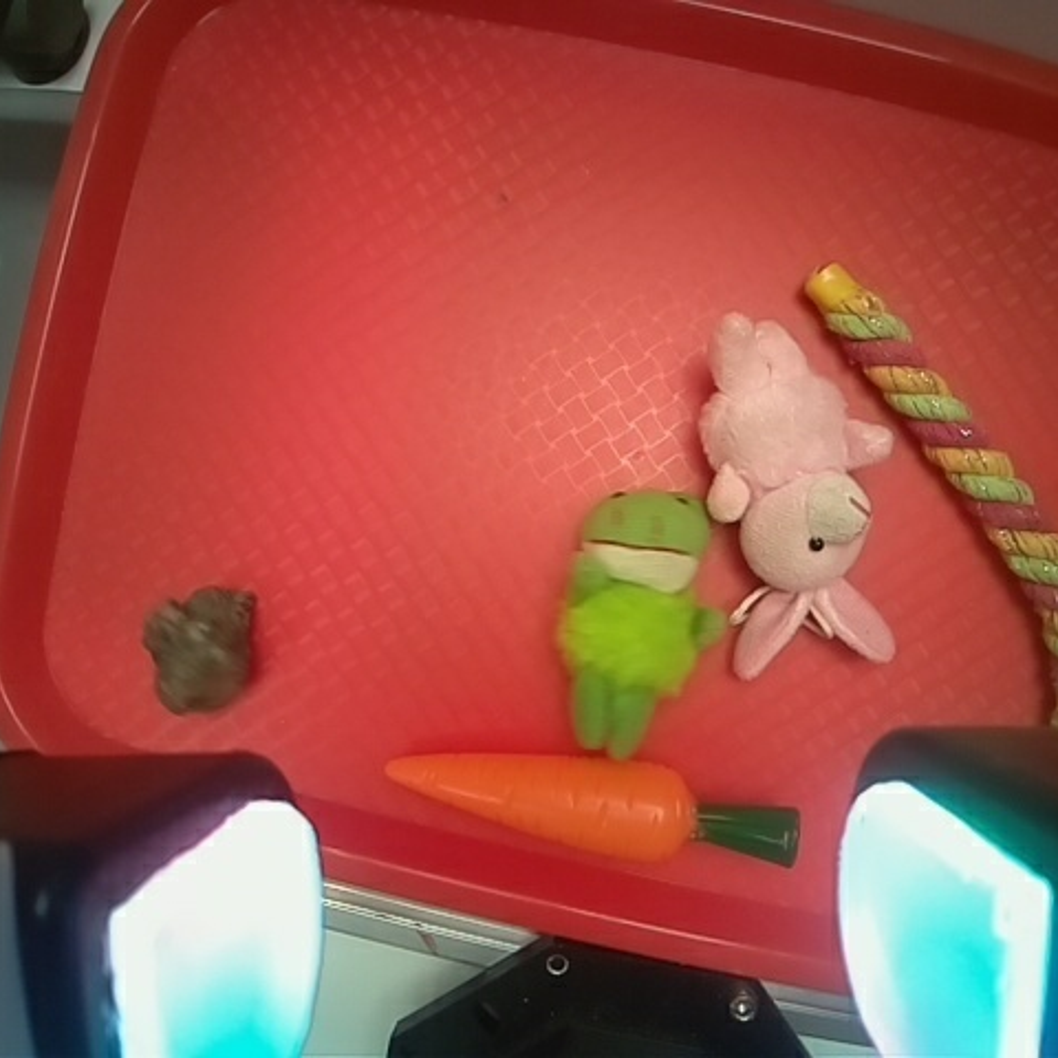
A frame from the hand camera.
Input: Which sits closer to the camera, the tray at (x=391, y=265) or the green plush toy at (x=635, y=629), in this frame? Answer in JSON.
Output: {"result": "green plush toy"}
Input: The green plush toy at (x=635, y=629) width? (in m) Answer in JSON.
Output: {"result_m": 0.048}
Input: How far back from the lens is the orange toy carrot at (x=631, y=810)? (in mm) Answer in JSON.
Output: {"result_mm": 214}
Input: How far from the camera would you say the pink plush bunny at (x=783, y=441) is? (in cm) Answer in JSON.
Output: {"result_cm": 21.0}
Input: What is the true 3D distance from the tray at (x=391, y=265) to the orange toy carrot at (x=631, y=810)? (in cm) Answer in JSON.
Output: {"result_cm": 18.9}
